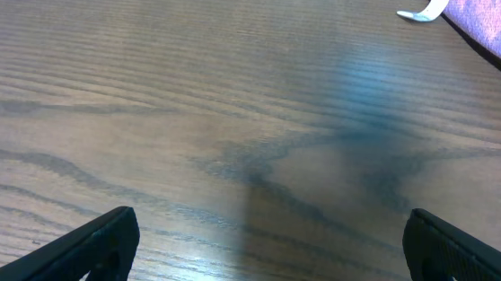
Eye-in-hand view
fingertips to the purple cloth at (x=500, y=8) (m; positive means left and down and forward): -0.18, -0.05, 0.17
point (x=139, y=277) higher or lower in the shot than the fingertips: lower
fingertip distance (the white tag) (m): 0.24
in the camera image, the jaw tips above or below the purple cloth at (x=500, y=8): below
